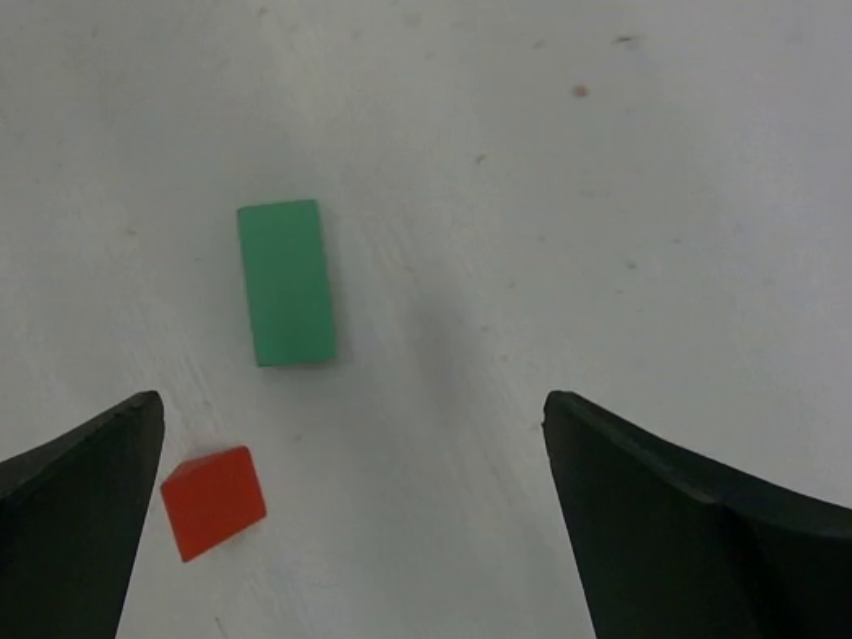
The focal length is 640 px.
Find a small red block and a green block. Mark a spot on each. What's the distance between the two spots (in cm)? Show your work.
Small red block: at (211, 497), depth ≈ 23.3 cm
Green block: at (279, 234), depth ≈ 23.0 cm
Difference across the image ≈ 9.9 cm
Depth difference = 23.3 - 23.0 = 0.3 cm
Total distance = √(difference across the image² + depth difference²) = √(9.9² + 0.3²) = 9.9 cm
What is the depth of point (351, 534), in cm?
24.9
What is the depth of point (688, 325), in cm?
24.7
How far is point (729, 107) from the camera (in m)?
0.242
